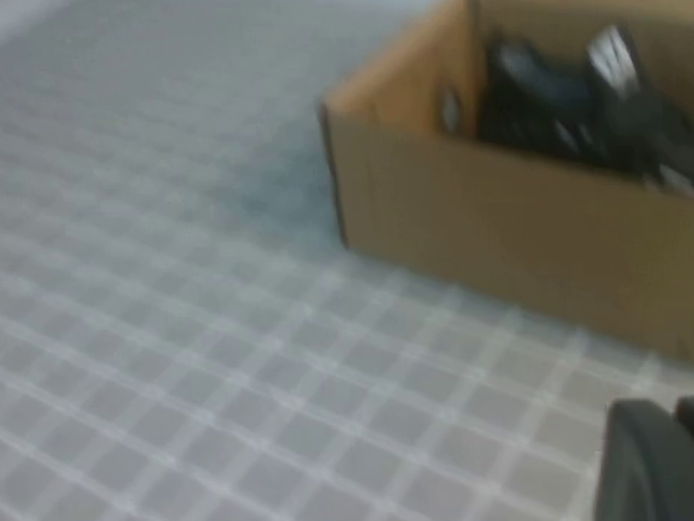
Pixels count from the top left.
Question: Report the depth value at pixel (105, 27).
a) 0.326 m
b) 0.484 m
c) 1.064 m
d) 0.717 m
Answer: c) 1.064 m

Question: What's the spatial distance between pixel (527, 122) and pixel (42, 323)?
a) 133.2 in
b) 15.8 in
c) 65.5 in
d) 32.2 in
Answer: b) 15.8 in

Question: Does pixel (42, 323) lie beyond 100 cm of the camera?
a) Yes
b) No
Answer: b) No

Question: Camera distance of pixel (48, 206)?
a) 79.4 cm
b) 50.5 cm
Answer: a) 79.4 cm

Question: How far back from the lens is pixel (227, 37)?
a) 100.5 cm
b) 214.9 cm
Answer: a) 100.5 cm

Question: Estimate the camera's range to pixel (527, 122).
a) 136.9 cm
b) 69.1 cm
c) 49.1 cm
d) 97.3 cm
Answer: b) 69.1 cm

